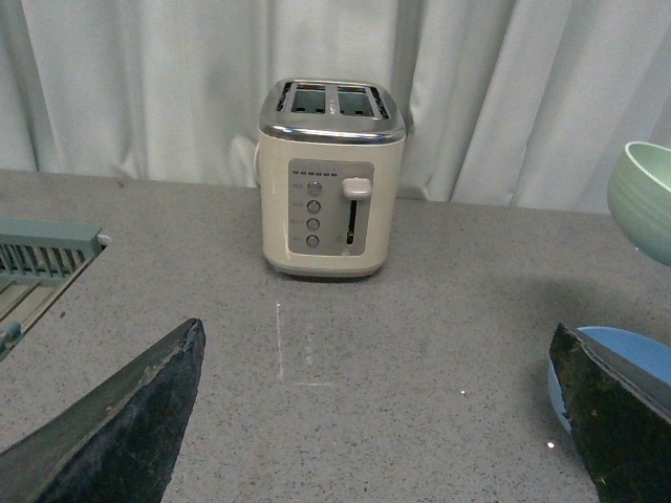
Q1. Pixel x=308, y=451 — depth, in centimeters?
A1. Somewhere near 32.1 centimeters.

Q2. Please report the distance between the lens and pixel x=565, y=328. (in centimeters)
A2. The depth is 9.6 centimeters.

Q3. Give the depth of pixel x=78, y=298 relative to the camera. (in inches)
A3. 18.0 inches, roughly.

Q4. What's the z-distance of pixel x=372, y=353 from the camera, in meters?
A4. The camera is 0.412 meters from pixel x=372, y=353.

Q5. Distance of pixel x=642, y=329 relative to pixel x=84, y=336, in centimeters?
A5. I get 60.0 centimeters.

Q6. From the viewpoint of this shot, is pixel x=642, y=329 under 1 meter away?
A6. yes

